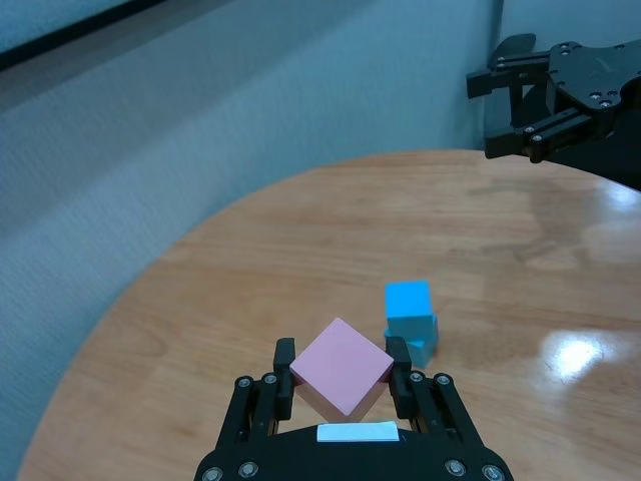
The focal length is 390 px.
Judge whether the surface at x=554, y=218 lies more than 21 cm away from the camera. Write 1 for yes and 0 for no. 1
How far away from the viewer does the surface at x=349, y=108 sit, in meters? Roughly 0.721 m.
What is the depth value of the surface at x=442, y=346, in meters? Its depth is about 0.302 m.
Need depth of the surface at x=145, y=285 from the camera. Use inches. Around 17.8 in.
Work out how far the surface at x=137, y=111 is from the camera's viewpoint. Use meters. 0.422 m from the camera.
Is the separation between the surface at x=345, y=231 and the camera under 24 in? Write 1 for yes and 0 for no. 1
